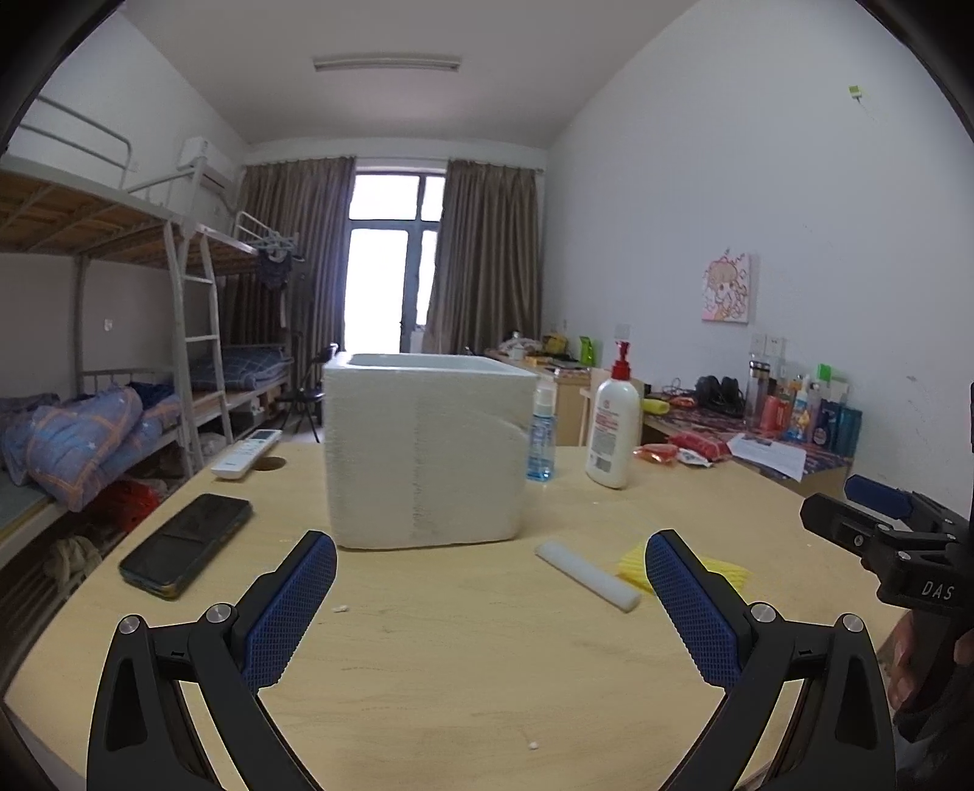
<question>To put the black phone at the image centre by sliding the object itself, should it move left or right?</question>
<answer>right</answer>
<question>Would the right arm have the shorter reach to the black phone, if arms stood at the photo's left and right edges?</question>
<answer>no</answer>
